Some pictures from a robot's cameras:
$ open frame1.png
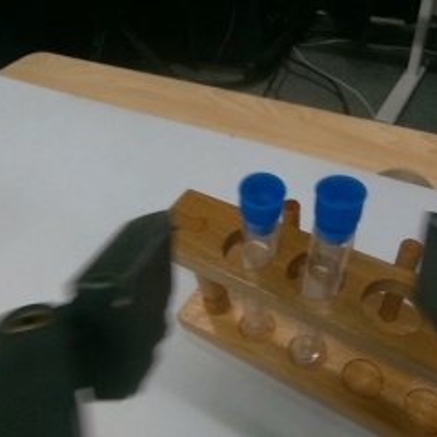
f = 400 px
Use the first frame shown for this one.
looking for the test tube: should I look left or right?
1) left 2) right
2) right
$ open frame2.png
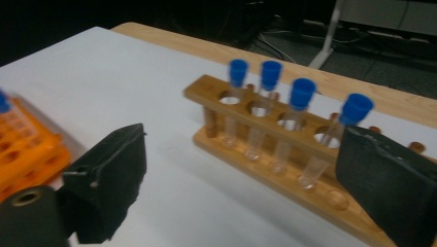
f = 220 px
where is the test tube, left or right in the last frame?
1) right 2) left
1) right
